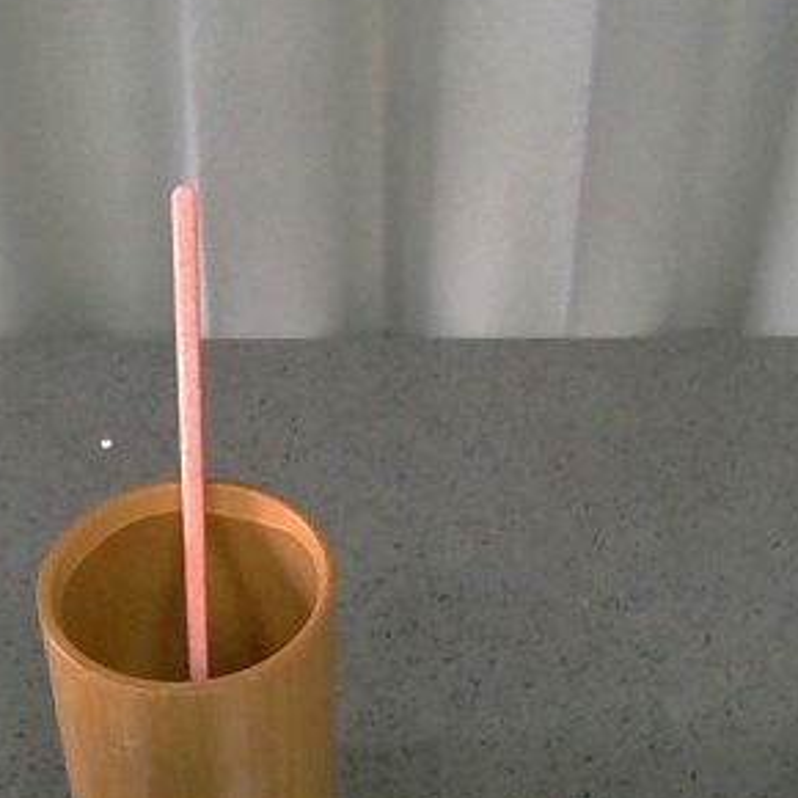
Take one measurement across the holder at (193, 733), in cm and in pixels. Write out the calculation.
Physical span ≈ 7.4 cm
Edge pixels: (56, 703), (331, 703)
Span in the image = 331 - 56 = 275 px
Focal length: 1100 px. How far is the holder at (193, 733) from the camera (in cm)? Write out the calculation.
Depth = focal length * physical span / span in the image = 1100 * 7.4 / 275 = 29.6 cm
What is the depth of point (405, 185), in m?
0.619
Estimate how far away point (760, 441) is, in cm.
55.6
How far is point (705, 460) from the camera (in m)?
0.543
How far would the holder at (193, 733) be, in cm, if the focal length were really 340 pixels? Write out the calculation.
Depth = focal length * physical span / span in the image = 340 * 7.4 / 275 = 9.1 cm
